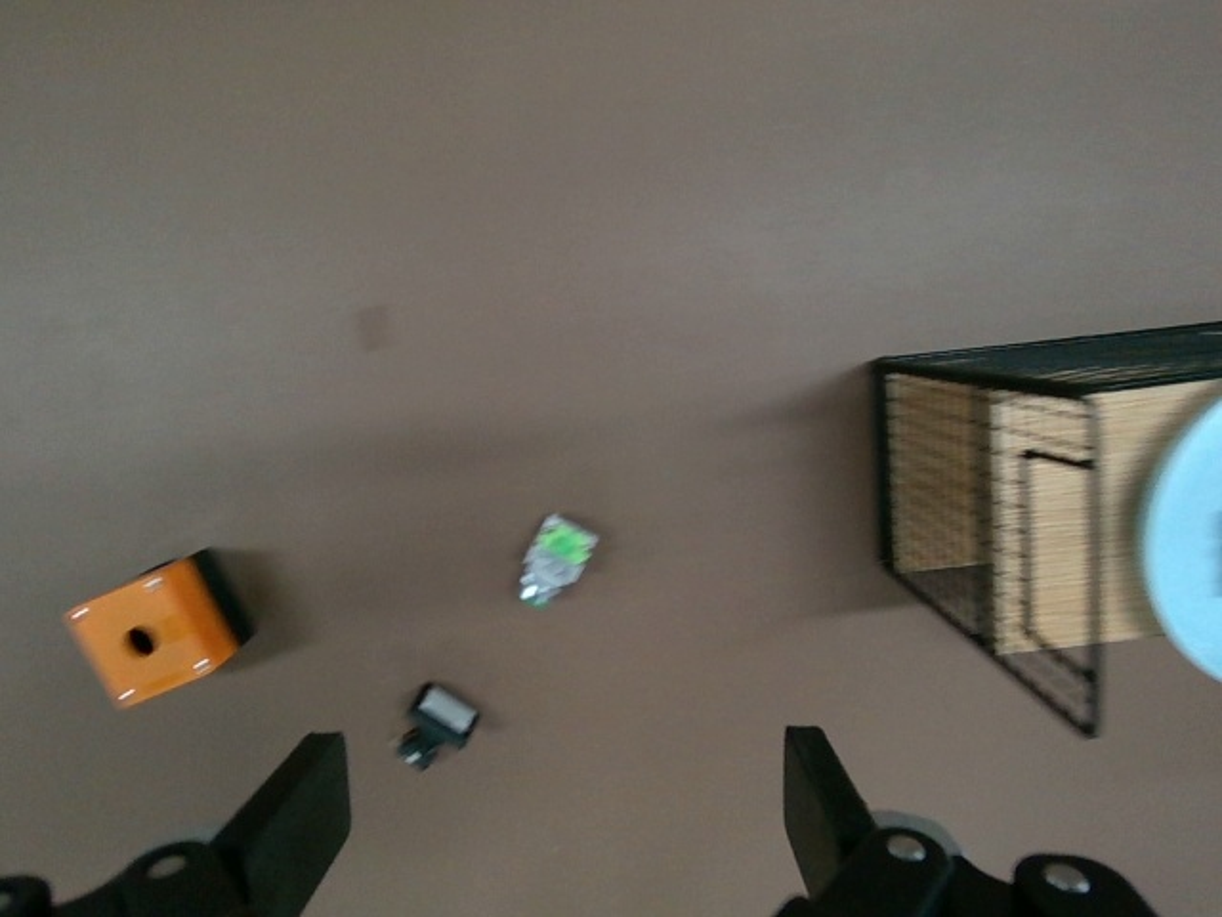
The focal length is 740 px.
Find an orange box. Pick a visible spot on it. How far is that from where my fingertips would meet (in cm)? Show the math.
Where the fingertips would meet: pixel (570, 746), depth ~ 16.4 cm
Orange box: pixel (155, 633), depth ~ 48.7 cm
Ahead = object depth - fingertip depth = 48.7 - 16.4 = 32.3 cm
Right of the fingertips ~ -29.6 cm
Down from the fingertips ~ 4.8 cm
Straight-line distance = sqrt(ahead**2 + right**2 + down**2) = sqrt(32.3**2 + (-29.6)**2 + 4.8**2) = 44.1 cm
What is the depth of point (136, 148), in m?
0.496
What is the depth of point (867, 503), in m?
0.551
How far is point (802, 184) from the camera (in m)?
0.507
